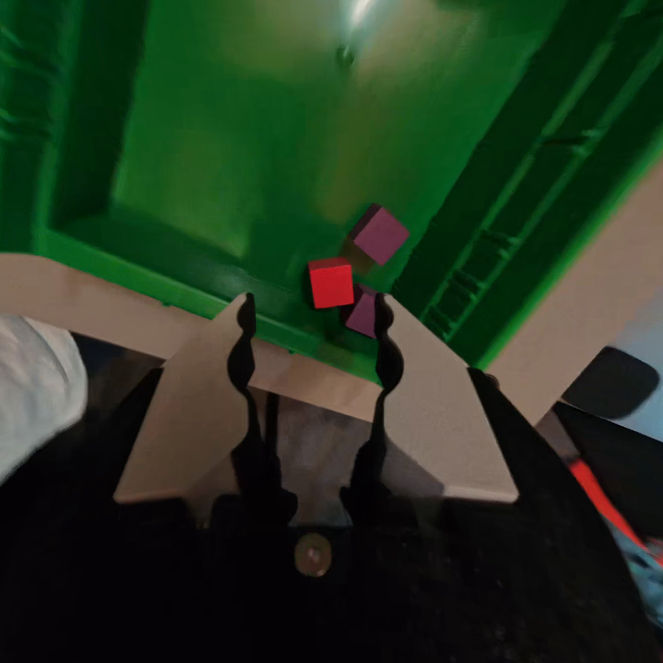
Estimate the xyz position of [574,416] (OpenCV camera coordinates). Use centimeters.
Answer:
(49.9, 17.4, 69.1)

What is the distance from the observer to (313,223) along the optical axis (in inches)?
8.16

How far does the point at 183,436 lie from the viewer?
7.2cm

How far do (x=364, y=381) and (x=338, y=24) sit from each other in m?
0.224

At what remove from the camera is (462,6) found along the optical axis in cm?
16.9

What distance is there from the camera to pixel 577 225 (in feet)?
0.423

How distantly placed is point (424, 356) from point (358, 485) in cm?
33.0

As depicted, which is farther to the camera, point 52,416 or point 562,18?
point 52,416

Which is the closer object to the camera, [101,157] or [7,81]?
[7,81]

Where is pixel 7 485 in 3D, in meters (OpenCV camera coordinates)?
(-0.377, 0.179, 0.363)

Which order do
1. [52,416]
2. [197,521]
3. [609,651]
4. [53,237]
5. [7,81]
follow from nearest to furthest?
[609,651] → [197,521] → [7,81] → [53,237] → [52,416]

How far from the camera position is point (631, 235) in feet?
0.785

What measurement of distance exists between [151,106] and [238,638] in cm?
22.1

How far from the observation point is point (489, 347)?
0.482ft

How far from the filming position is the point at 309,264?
20.3 centimetres

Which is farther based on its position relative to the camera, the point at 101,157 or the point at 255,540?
the point at 101,157

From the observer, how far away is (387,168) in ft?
0.651

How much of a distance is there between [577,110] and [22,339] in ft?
1.470

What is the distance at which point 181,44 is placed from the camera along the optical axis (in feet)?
0.525

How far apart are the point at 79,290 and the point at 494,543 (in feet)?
0.838

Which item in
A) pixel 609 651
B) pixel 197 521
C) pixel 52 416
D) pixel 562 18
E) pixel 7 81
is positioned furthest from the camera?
pixel 52 416

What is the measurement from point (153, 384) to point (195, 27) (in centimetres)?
18.2

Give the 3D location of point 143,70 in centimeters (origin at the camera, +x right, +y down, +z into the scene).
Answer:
(-9.7, -13.4, 16.2)
